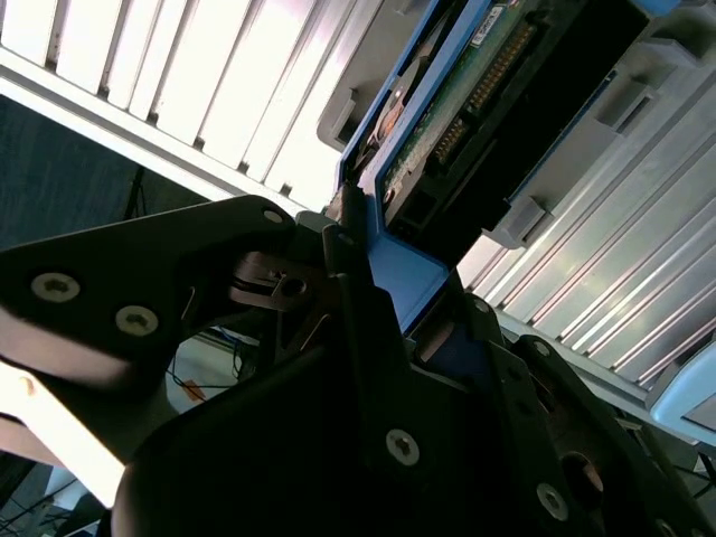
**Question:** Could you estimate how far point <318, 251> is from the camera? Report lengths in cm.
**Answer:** 11.6 centimeters.

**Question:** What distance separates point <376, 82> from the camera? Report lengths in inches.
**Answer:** 13.0 inches.

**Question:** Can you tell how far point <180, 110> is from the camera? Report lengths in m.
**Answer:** 0.350 meters.

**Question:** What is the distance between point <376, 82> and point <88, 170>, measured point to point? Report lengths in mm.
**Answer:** 1183 millimeters.

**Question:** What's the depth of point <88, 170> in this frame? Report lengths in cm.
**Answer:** 122.5 centimeters.

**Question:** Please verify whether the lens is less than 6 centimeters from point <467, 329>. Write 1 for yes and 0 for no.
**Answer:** 0

